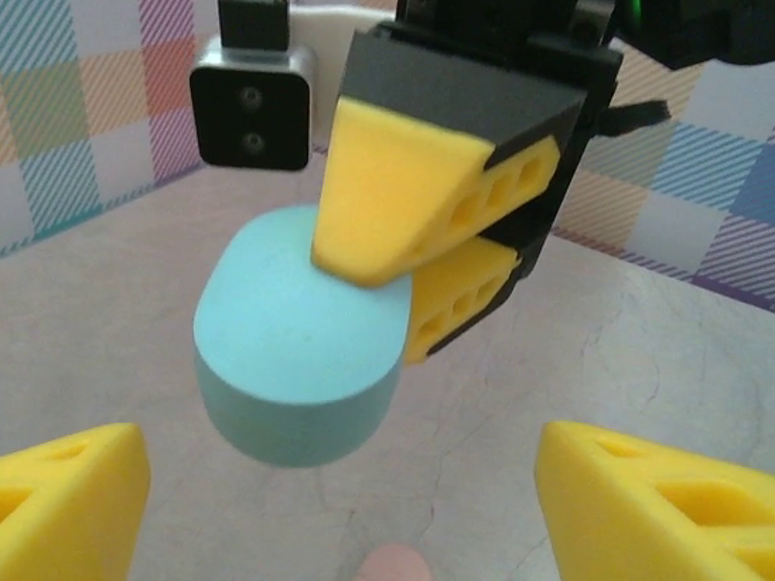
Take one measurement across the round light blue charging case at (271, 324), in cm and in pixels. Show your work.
Actual span ~ 4.0 cm
Edge pixels: (205, 289), (393, 390)
Apparent span = sqrt((393 - 205)**2 + (390 - 289)**2) = 213 px
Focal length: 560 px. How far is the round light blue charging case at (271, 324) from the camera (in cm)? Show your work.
Distance from the camera = focal length * actual span / apparent span = 560 * 4.0 / 213 = 10.5 cm
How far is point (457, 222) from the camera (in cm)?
11.9
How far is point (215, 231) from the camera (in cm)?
63.7
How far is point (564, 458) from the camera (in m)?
0.079
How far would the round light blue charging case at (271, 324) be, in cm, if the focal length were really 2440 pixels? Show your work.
Distance from the camera = focal length * actual span / apparent span = 2440 * 4.0 / 213 = 45.8 cm
